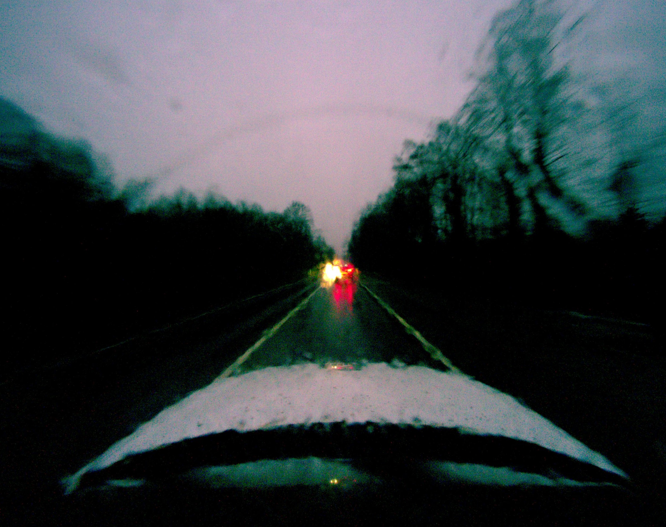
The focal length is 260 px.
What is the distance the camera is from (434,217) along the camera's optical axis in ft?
92.4

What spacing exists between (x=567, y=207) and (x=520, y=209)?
2.63 meters

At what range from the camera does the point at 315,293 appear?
1477cm

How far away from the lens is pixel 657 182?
42.3 ft

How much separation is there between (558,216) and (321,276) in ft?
56.3

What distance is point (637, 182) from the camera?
13.4 metres

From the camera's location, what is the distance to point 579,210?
1181 centimetres

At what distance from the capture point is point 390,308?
29.8ft

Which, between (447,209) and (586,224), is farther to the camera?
(447,209)

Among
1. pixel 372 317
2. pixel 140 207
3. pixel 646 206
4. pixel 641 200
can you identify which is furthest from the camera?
pixel 140 207

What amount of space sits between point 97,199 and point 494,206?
23.6 m

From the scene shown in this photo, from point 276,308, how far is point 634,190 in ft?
63.5

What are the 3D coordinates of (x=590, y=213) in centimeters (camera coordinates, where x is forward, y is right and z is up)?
(1198, 1231, 232)

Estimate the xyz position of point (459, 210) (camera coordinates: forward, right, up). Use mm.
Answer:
(23191, 11532, 4671)

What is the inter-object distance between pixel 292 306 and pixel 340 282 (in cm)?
1541

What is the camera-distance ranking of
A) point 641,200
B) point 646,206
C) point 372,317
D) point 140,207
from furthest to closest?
point 140,207 > point 641,200 > point 646,206 > point 372,317

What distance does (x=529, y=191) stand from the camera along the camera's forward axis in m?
13.4

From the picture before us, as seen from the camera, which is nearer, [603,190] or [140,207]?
[603,190]

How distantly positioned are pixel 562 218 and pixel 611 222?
199 cm

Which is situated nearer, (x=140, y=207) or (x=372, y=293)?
(x=372, y=293)

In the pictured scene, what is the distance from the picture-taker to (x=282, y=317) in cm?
754

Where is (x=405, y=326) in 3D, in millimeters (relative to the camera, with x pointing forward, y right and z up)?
(6556, 1873, -1616)

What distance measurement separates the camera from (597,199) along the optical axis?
12.6m
